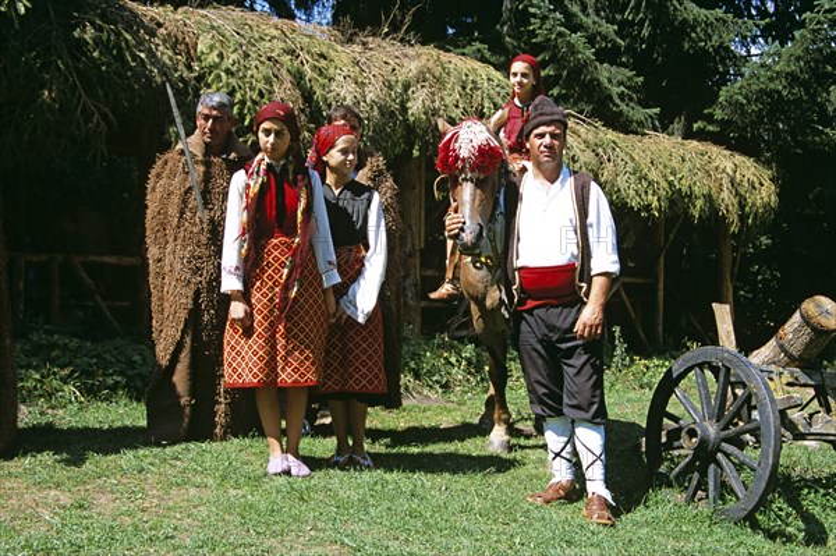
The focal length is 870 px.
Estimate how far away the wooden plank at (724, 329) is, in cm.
561.1
